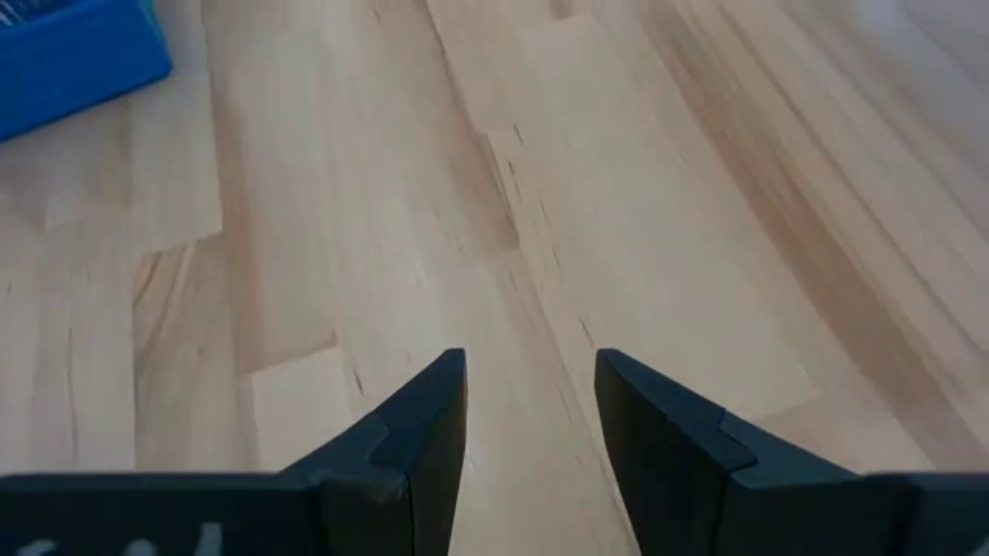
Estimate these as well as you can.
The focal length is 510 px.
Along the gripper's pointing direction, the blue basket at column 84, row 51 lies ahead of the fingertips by 7.6 inches.
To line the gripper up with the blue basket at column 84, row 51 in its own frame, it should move 8.9 inches left and 3.0 inches up.
